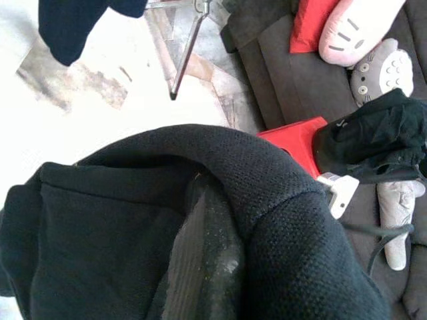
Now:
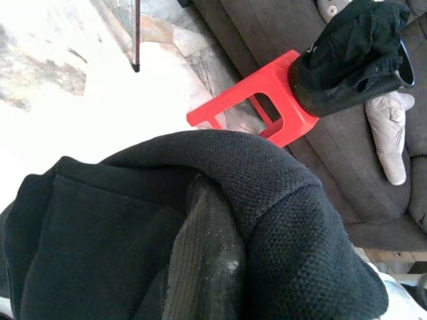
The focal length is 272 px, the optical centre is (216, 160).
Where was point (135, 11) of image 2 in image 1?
[187, 47]
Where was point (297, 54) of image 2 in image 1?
[325, 122]
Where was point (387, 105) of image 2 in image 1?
[399, 188]
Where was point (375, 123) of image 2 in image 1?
[384, 203]
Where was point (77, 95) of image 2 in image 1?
[114, 107]
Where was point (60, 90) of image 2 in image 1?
[101, 100]
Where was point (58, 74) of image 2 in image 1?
[104, 86]
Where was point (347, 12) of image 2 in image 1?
[381, 101]
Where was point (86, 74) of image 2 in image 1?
[128, 91]
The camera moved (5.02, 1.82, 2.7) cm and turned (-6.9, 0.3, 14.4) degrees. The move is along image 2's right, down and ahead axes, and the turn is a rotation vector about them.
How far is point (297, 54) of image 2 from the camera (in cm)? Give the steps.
In image 1: (325, 122)
Lens distortion: small
Corrected for the turn = (325, 122) rotated by (6.9, -0.3, -14.4) degrees = (309, 61)
Disparity in x = 309 - 297 = 12 px
Pixels from centre = 309 - 216 = 93 px
Depth = (focal length * move right - pixels from centre * move ahead) / disparity = (272 * 5.02 - 93 * 2.7) / 12 = (1365.44 - 251.1) / 12 = 1114.34 / 12 = 92.9 cm
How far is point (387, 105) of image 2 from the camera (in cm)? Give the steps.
In image 1: (399, 188)
Lens distortion: small
Corrected for the turn = (399, 188) rotated by (6.9, -0.3, -14.4) degrees = (395, 109)
Disparity in x = 395 - 387 = 8 px, too small to triangulate
Depth ≈ 110.2 cm
